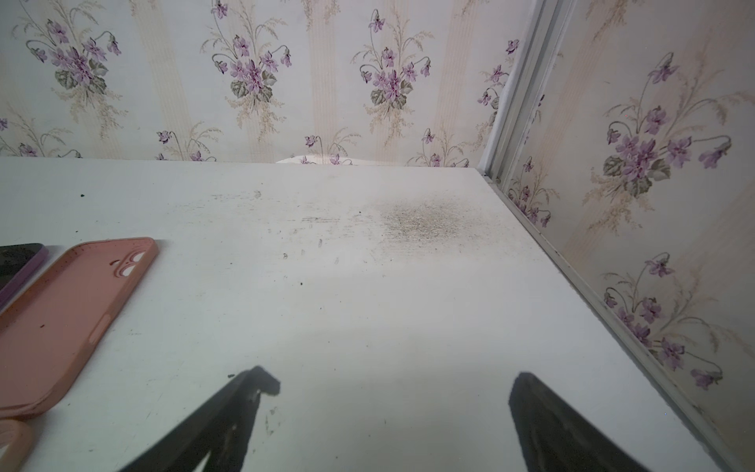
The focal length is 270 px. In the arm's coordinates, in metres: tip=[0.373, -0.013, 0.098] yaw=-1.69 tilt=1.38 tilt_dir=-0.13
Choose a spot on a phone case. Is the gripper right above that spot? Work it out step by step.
Phone case: at (77, 287)
Going straight down, the gripper lands at: (369, 468)
Offset right in the image ≈ -0.257 m
Offset up in the image ≈ 0.113 m
Image right, in the arm's axes = (cos(yaw), sin(yaw)) = (cos(-1.69), sin(-1.69)) = (-0.119, -0.993)
Image up, in the arm's axes = (-sin(yaw), cos(yaw)) = (0.993, -0.119)
Move = offset right × image right + offset up × image up = -0.257 × (-0.119, -0.993) + 0.113 × (0.993, -0.119) = (0.143, 0.242) m
Target = tip + move = (0.373, -0.013) + (0.143, 0.242) = (0.516, 0.229) m
Distance to move = √(0.143² + 0.242²) = 0.281 m
Lined up (within 0.02 m)? 0.281 ≥ 0.02, so no
